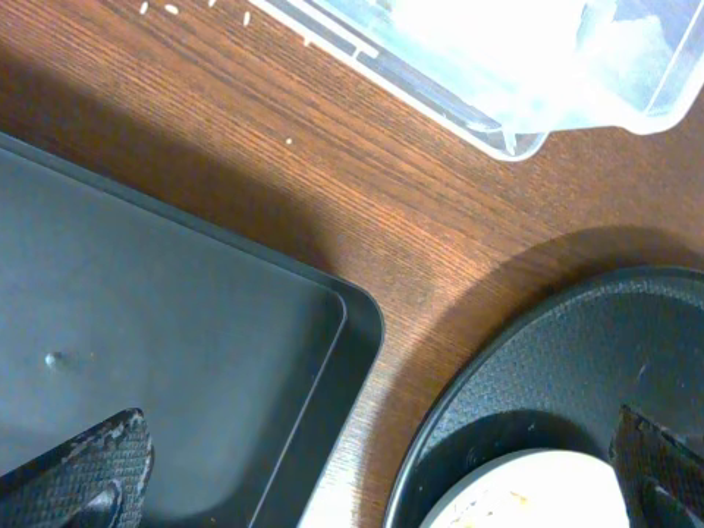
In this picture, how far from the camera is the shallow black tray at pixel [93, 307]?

about 237mm

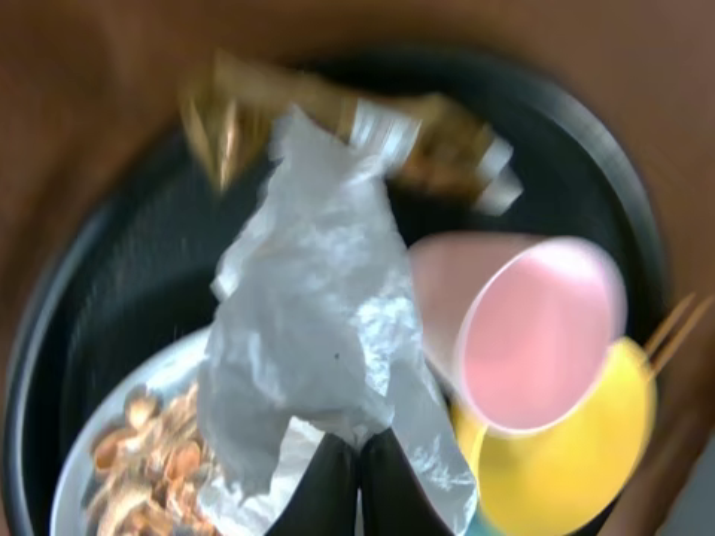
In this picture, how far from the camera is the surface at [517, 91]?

about 241mm

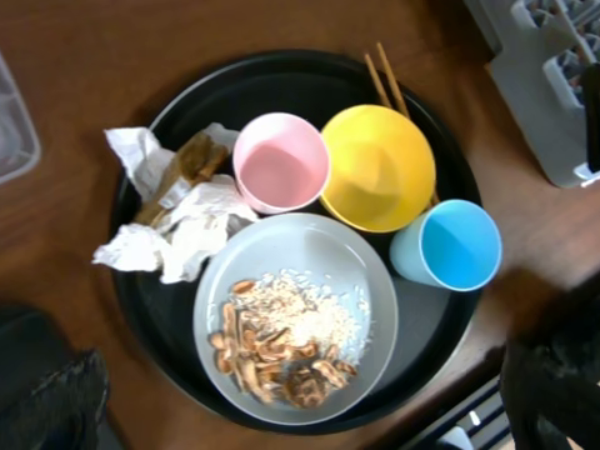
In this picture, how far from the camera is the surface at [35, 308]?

about 341mm

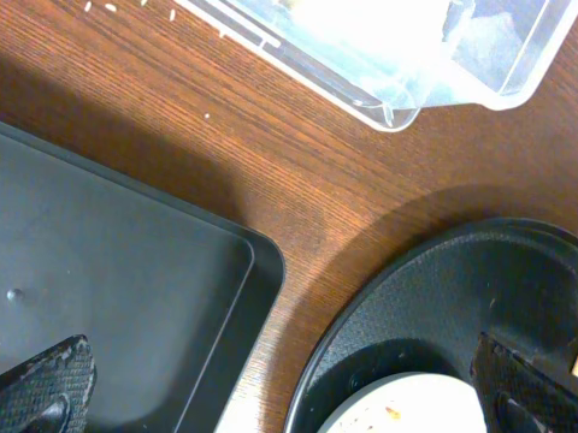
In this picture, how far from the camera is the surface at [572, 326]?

about 369mm

